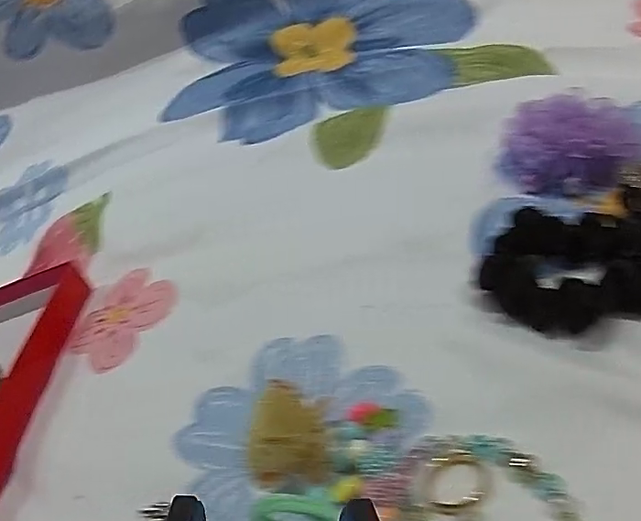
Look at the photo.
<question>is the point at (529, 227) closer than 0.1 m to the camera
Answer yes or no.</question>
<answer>No.</answer>
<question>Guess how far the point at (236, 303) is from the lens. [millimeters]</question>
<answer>Roughly 299 mm.</answer>
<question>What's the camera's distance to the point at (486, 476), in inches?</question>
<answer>About 7.2 in.</answer>
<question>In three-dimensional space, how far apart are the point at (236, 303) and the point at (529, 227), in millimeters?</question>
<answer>Roughly 155 mm in a straight line.</answer>
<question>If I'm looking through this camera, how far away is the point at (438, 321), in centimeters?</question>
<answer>Depth: 24.3 cm.</answer>
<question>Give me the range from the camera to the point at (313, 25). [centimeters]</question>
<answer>49.5 cm.</answer>
